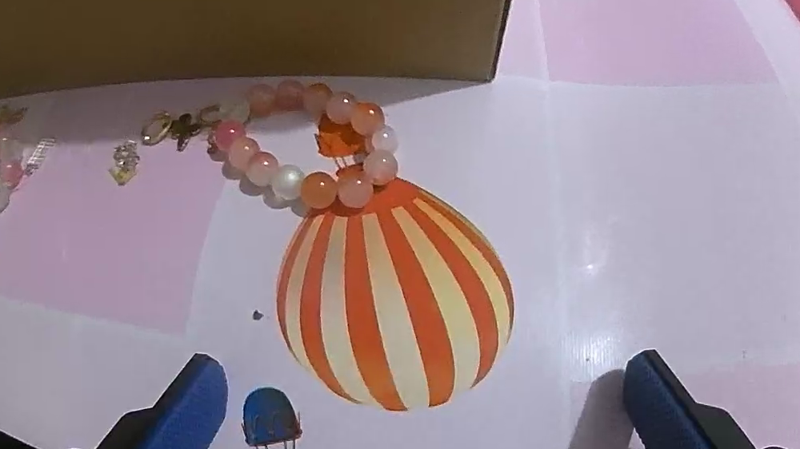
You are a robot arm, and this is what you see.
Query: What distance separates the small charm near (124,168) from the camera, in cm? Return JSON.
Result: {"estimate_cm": 13.8}
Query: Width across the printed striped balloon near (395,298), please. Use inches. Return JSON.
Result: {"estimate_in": 2.3}
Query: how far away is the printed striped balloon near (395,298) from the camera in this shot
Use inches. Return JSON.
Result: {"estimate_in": 4.8}
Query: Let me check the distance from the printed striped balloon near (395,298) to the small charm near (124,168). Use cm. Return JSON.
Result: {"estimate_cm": 10.0}
